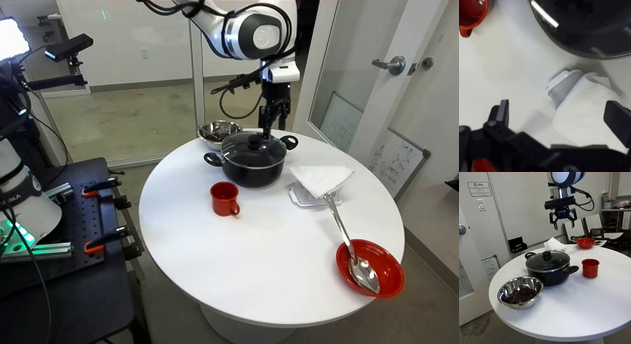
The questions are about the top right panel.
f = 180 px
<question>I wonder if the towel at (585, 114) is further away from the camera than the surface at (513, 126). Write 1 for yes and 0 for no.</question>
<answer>0</answer>
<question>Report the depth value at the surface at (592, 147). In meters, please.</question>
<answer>I'd say 0.106 meters.</answer>
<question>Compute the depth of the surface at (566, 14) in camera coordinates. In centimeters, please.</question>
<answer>Its depth is about 34.1 centimeters.</answer>
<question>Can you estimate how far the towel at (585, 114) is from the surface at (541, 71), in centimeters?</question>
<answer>Approximately 14.1 centimeters.</answer>
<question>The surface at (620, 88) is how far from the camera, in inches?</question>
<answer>It's roughly 18.1 inches from the lens.</answer>
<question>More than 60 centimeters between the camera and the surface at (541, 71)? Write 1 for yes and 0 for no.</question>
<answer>0</answer>
